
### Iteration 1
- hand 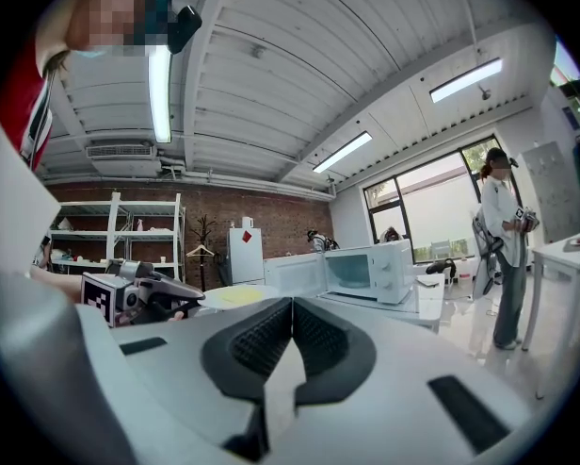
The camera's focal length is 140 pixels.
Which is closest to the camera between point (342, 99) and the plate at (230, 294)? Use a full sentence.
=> Of point (342, 99) and the plate at (230, 294), nearest the camera position is the plate at (230, 294).
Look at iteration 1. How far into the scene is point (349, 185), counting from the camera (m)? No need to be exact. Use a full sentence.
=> From the look of it, point (349, 185) is 3.4 metres from the camera.

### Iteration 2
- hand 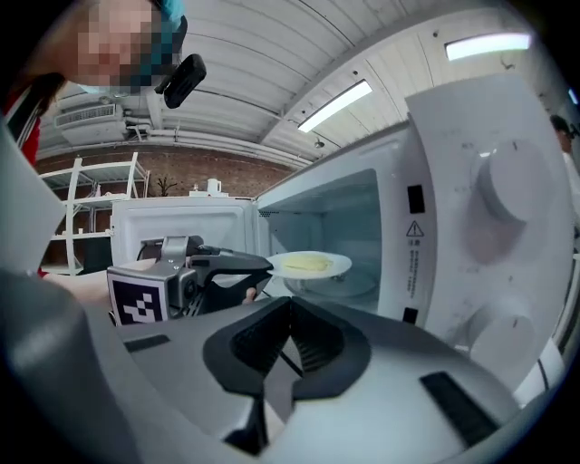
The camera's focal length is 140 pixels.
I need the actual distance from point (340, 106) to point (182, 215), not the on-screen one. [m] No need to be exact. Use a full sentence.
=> The segment joining point (340, 106) and point (182, 215) has a length of 2.0 metres.
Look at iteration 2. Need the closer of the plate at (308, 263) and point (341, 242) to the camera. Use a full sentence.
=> The nearer to the camera, of the plate at (308, 263) and point (341, 242), is the plate at (308, 263).

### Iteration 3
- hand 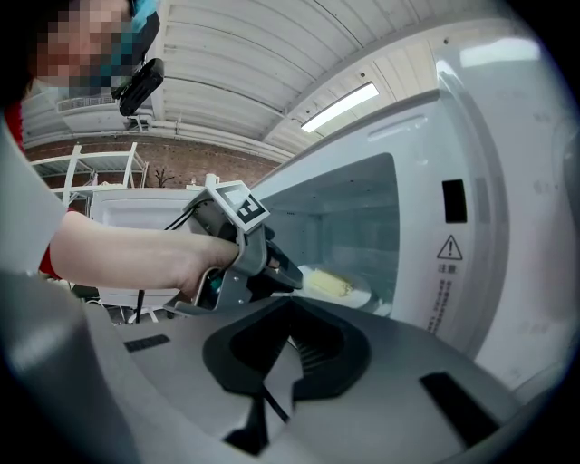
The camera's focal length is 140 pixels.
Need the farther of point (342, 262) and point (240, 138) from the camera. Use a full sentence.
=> Of point (342, 262) and point (240, 138), the one farther from the camera is point (240, 138).

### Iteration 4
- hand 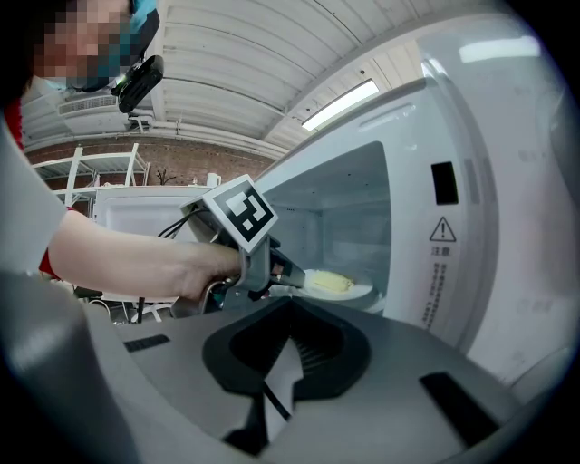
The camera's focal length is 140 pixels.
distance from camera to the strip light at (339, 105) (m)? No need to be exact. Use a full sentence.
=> From the lens, the strip light at (339, 105) is about 1.2 metres away.
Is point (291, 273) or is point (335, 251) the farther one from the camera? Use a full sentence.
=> Seen from the camera, of point (291, 273) and point (335, 251) the further one is point (335, 251).
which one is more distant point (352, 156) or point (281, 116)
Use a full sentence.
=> Of point (352, 156) and point (281, 116), the one with the larger depth is point (281, 116).
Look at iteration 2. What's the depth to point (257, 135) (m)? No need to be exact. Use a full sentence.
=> Point (257, 135) appears at a camera distance of 2.3 metres.
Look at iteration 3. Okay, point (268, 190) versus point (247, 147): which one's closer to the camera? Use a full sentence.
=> Between point (268, 190) and point (247, 147), the one more in the foreground is point (268, 190).
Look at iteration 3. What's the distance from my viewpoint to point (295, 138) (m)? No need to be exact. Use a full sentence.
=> The camera's distance to point (295, 138) comes out to 2.4 metres.
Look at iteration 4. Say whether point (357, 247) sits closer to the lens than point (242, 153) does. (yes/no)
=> Yes
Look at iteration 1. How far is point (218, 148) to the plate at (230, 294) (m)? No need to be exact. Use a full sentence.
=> A string stretched from point (218, 148) to the plate at (230, 294) would measure 2.5 metres.
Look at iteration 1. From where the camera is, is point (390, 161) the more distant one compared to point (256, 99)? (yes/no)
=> Yes
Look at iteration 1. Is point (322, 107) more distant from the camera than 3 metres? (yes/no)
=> No
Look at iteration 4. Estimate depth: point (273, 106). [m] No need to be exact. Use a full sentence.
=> Relative to the camera, point (273, 106) sits at a depth of 1.6 metres.
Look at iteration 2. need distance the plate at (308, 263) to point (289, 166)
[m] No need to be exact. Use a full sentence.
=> Taking depth into account, the plate at (308, 263) and point (289, 166) are 3.2 metres apart.
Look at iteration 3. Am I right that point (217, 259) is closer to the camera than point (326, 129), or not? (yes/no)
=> Yes
